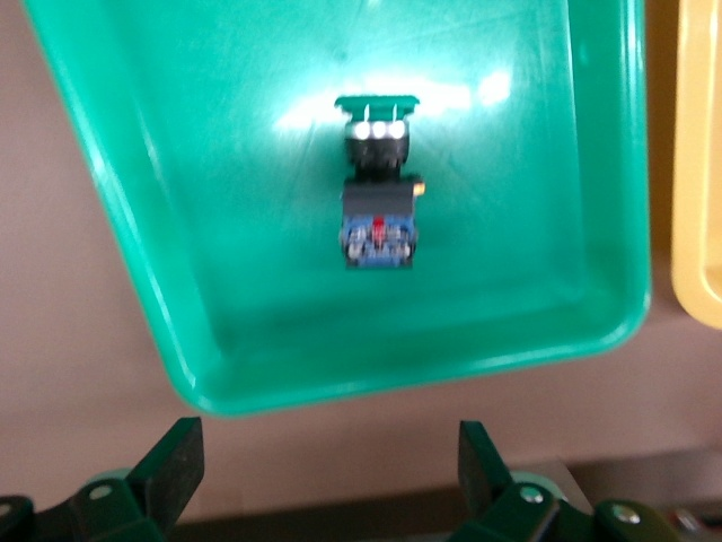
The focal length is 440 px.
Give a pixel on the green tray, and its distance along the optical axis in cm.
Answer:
[139,281], 21.7 cm

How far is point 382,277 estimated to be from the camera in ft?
0.788

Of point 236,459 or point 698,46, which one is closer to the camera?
point 698,46

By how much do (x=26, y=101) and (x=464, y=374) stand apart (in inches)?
10.34

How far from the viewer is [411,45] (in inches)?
8.10

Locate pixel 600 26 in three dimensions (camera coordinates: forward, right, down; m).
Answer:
(0.190, 0.104, -0.108)

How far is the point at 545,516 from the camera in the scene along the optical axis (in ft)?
0.320

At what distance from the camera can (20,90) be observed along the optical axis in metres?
0.217

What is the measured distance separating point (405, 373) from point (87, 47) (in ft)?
0.708

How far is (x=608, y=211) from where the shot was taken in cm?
21.4

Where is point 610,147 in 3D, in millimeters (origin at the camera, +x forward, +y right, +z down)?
(203, 116, -59)

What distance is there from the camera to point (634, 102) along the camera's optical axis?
0.190m

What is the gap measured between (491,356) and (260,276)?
13.1 centimetres

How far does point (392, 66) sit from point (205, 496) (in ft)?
0.940

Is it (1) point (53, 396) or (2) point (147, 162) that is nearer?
(2) point (147, 162)

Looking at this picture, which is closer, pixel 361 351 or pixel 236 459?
pixel 361 351

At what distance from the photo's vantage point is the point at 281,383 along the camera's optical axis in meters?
0.241

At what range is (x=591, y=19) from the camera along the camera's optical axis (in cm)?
19.2
